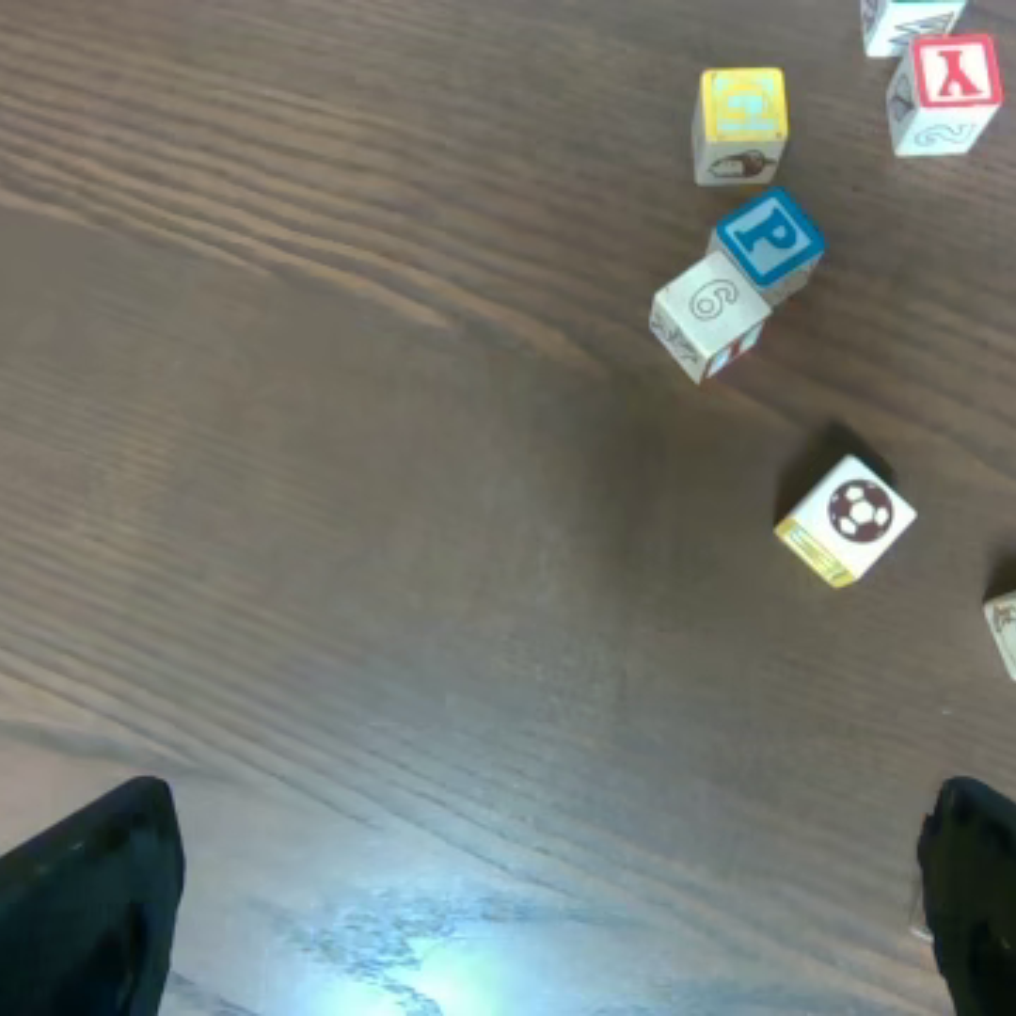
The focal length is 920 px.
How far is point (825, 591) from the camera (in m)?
0.329
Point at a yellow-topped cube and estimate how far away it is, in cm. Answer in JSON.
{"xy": [740, 117], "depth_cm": 33.5}
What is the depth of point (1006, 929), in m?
0.075
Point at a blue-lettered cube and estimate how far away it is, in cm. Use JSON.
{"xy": [766, 235], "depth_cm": 32.5}
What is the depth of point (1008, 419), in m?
0.339
